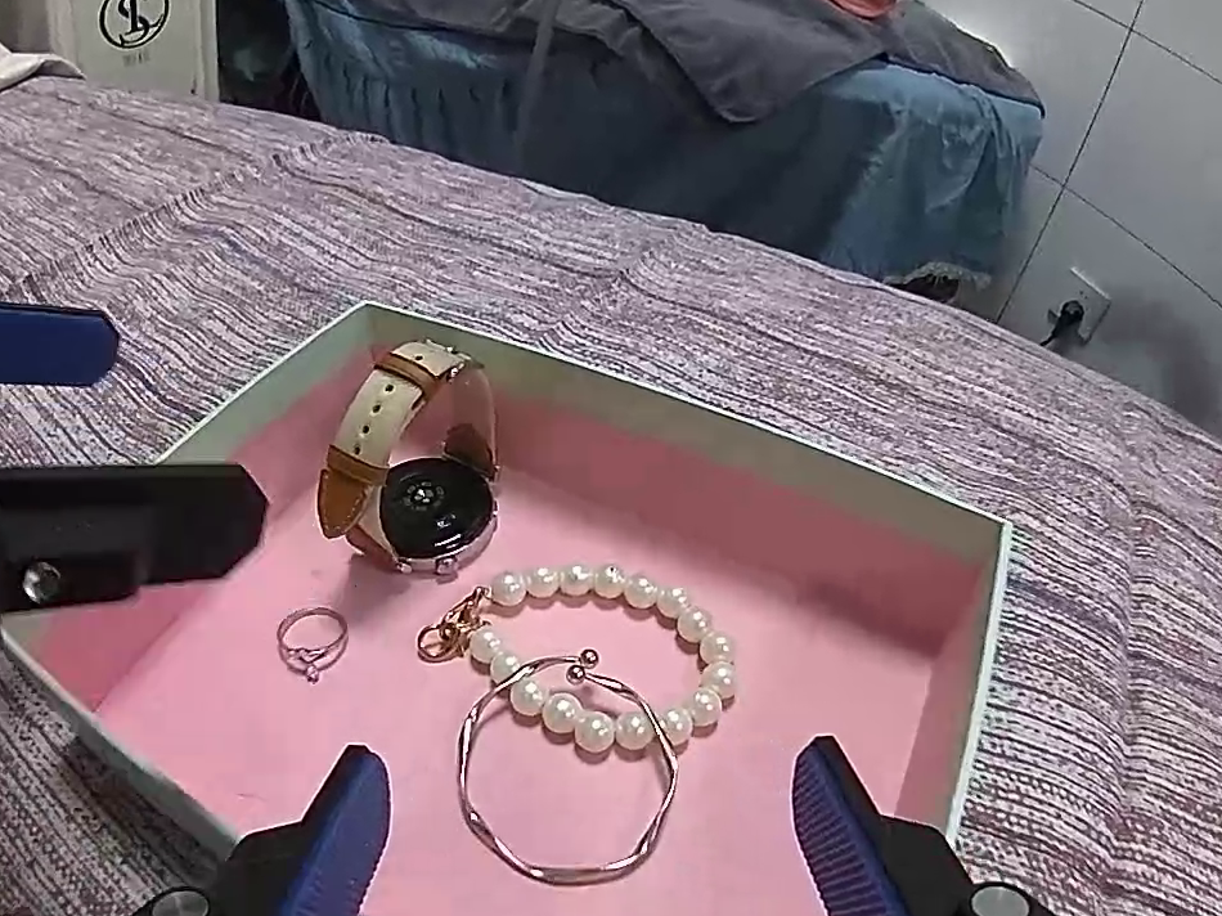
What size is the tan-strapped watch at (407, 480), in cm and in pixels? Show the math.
Physical size: about 6.2 cm
Edges: (403, 570), (414, 341)
Apparent size = sqrt((414 - 403)^2 + (570 - 341)^2) = 229 px
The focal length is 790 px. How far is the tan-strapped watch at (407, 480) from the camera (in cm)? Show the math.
Depth = focal length * physical size / apparent size = 790 * 6.2 / 229 = 21.4 cm
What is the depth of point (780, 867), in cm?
16.7
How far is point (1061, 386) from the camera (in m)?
0.306
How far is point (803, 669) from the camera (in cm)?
20.4
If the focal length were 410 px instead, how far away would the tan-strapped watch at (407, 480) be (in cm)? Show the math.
Depth = focal length * physical size / apparent size = 410 * 6.2 / 229 = 11.1 cm
